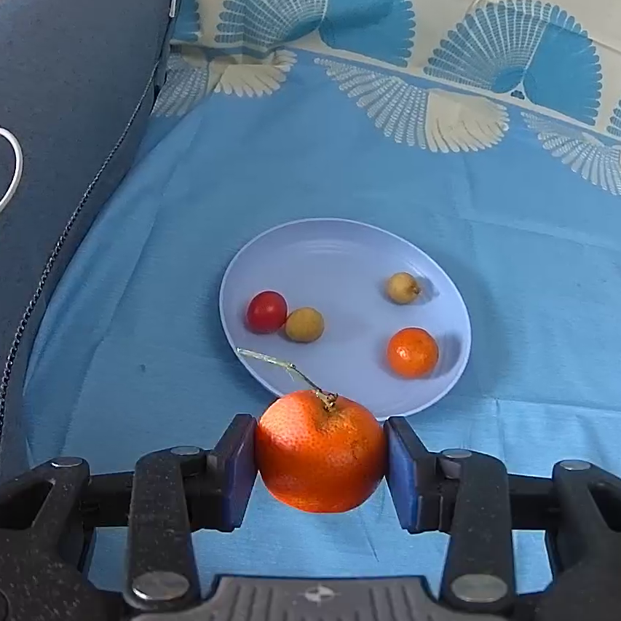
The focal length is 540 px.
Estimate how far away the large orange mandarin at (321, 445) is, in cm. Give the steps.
Actual span ≈ 2.9 cm
Endpoints: (307, 510), (333, 396)
Span in the image = √((333 - 307)² + (510 - 396)²) = 117 px
Distance = focal length · actual span / span in the image = 540 · 2.9 / 117 = 13.4 cm
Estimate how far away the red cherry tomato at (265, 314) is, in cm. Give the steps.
Actual span ≈ 3.2 cm
Endpoints: (263, 333), (270, 290)
Span in the image = √((270 - 263)² + (333 - 290)²) = 44 px
Distance = focal length · actual span / span in the image = 540 · 3.2 / 44 = 39.3 cm
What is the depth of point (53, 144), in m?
0.355
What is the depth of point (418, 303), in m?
0.445
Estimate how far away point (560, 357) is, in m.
0.439
